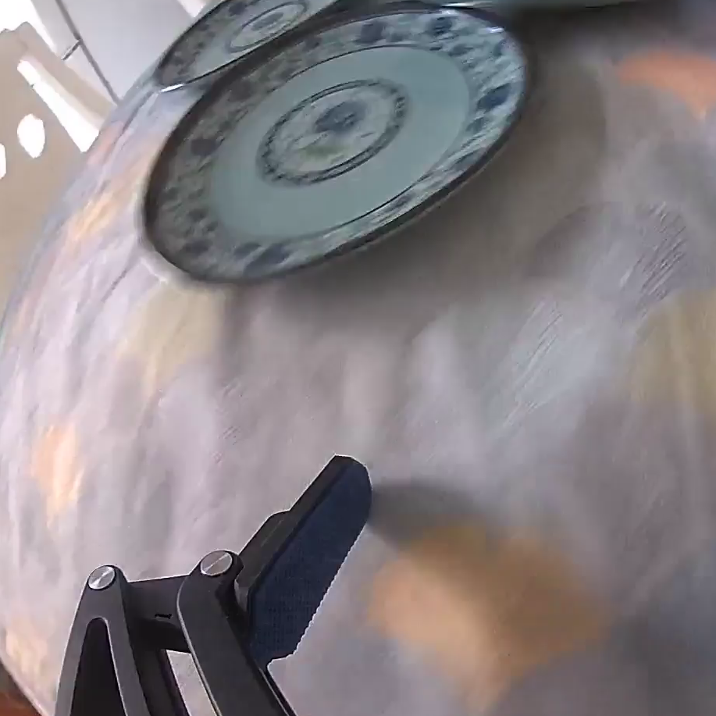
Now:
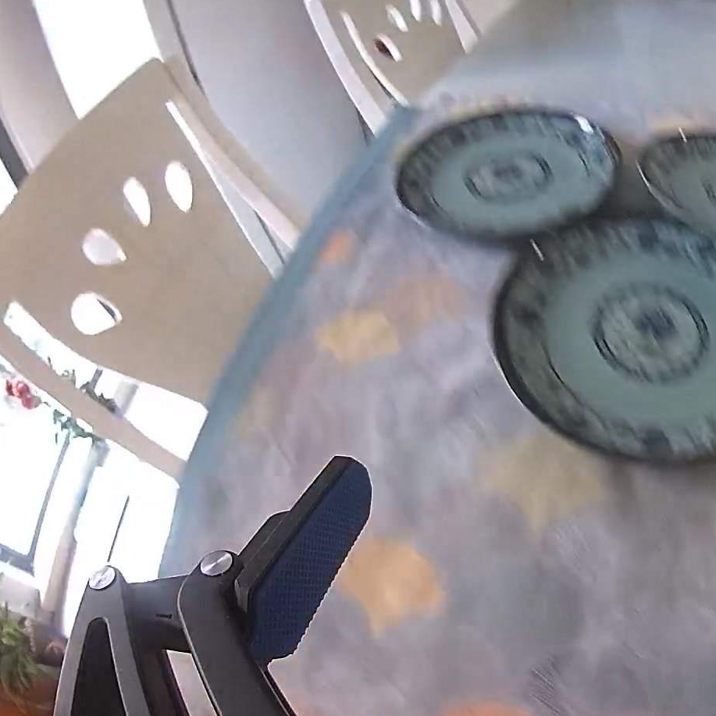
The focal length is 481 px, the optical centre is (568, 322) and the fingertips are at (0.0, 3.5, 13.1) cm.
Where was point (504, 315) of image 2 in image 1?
[173, 155]
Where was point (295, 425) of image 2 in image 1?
[36, 320]
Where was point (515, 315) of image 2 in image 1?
[192, 148]
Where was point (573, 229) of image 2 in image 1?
[284, 48]
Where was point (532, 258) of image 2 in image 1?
[226, 86]
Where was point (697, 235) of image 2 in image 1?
[435, 13]
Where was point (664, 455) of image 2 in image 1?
[276, 271]
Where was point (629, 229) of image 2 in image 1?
[350, 31]
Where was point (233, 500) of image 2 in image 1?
out of view
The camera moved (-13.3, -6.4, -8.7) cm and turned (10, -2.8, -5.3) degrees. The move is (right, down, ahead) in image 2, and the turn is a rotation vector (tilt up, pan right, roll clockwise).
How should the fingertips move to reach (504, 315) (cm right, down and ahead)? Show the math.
In image 1: (173, 155)
Lens distortion: too large to triangulate
Estimated depth ≈ 26.4 cm
Right of the camera = (x - centre x) · depth / focal length = (504 - 568) · 26.4 / 481 = -3.5 cm
Down from the camera = (y - centre y) · depth / focal length = (315 - 322) · 26.4 / 481 = -0.4 cm
From the fingertips = (right, down, depth) - fingertips = (-3.5, -0.4, 26.4) - (0.0, 3.5, 13.1) = (-3.5, -3.9, 13.3) cm
Would closing now pinch that exact spot? no
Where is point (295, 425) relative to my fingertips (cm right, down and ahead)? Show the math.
In image 1: (36, 320)
Lens distortion: too large to triangulate
Estimated depth ≈ 24.0 cm
Right of the camera ≈ -15.7 cm
Down from the camera ≈ 5.9 cm
From the fingertips = (right, down, depth) - fingertips = (-15.7, 5.9, 24.0) - (0.0, 3.5, 13.1) = (-15.7, 2.4, 10.9) cm
Would closing now pinch that exact spot? no
